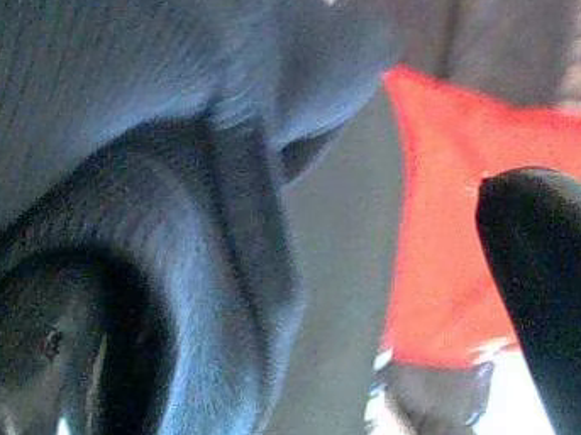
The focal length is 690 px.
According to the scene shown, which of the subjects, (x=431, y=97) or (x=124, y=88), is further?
(x=431, y=97)

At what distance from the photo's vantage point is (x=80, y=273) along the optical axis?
0.067 metres

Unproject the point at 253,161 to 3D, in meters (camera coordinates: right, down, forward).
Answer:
(-0.005, -0.008, 0.097)

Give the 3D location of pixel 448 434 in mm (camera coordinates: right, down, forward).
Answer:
(215, 299, 1034)

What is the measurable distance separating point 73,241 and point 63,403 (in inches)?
0.60

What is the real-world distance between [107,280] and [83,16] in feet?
0.089

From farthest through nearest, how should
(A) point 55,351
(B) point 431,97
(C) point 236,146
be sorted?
1. (B) point 431,97
2. (C) point 236,146
3. (A) point 55,351

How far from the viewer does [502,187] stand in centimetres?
10.1

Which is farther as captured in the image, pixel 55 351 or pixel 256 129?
pixel 256 129

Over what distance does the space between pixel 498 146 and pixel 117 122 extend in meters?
0.907

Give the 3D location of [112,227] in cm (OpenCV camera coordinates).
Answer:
(-1.8, 0.1, 6.9)

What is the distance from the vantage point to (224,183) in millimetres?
95

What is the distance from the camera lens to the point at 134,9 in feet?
0.232

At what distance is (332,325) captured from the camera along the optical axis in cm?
38.3

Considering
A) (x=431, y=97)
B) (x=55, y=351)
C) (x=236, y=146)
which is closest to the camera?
(x=55, y=351)

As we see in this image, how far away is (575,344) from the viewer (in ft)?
0.282

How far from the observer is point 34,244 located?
0.217ft

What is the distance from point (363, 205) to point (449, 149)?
0.539 meters

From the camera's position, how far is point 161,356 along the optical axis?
7.4 cm

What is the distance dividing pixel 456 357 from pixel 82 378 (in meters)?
0.972

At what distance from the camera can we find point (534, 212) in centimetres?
9.4
